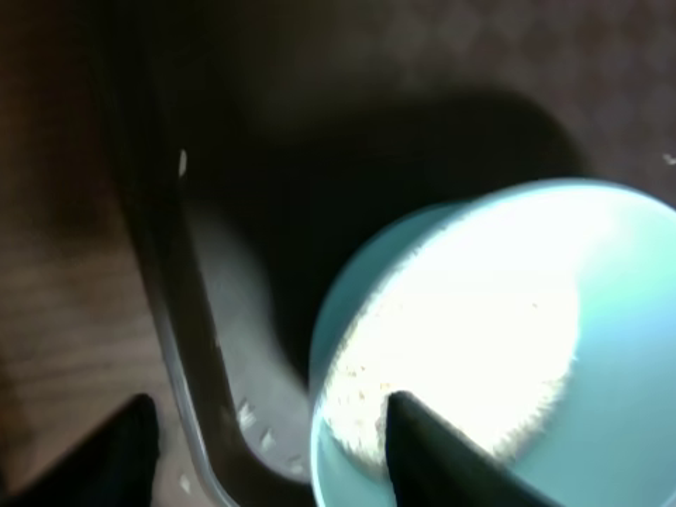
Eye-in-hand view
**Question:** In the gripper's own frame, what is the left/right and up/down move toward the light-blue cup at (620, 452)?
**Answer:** 11 cm to the right and 5 cm down

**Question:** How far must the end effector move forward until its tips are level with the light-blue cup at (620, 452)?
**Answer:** 3 cm

